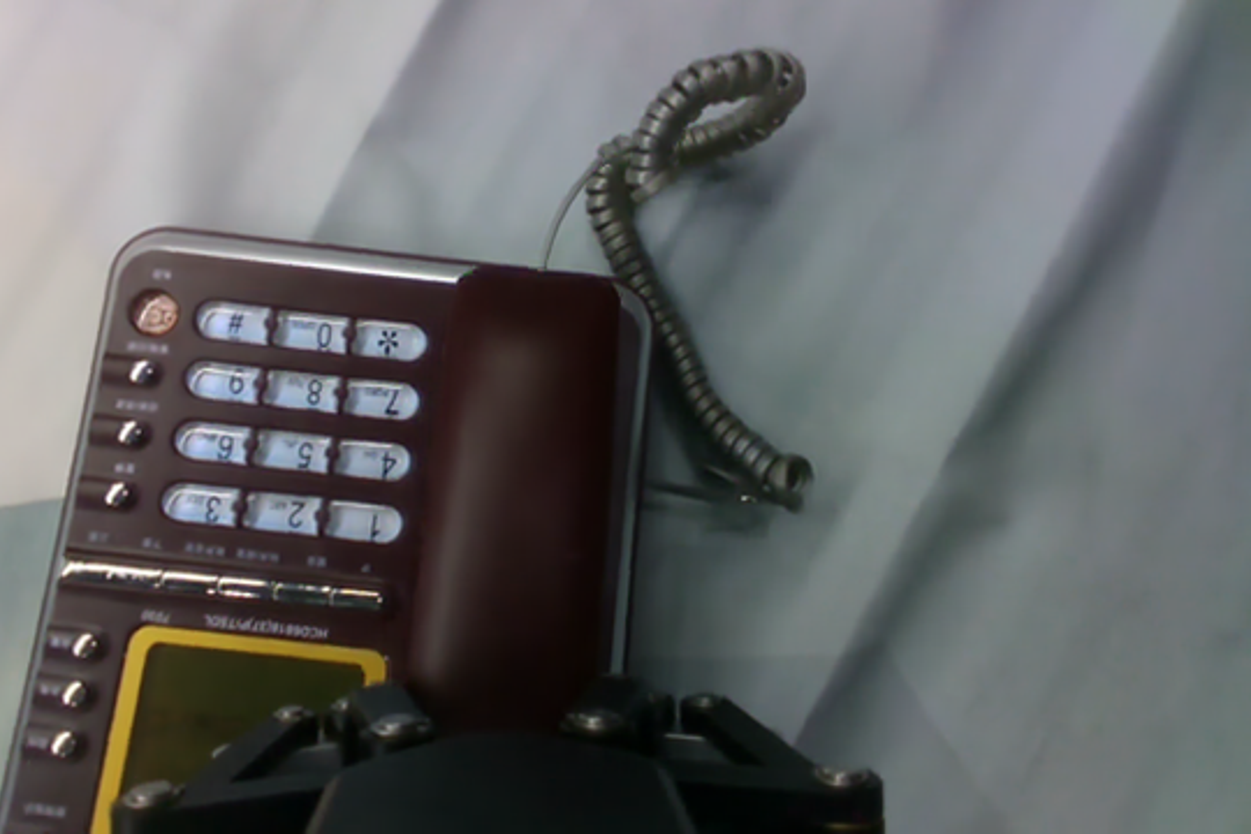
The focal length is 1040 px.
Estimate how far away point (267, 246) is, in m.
0.317
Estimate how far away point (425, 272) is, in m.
0.315
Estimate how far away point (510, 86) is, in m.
0.343
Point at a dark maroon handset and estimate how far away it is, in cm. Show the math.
Pixel: (506, 656)
Edges: (427, 494), (609, 513)
Span in the image = sqrt((609 - 427)^2 + (513 - 494)^2) = 183 px
True span ≈ 5.0 cm
Distance = focal length * true span / span in the image = 1040 * 5.0 / 183 = 28.4 cm
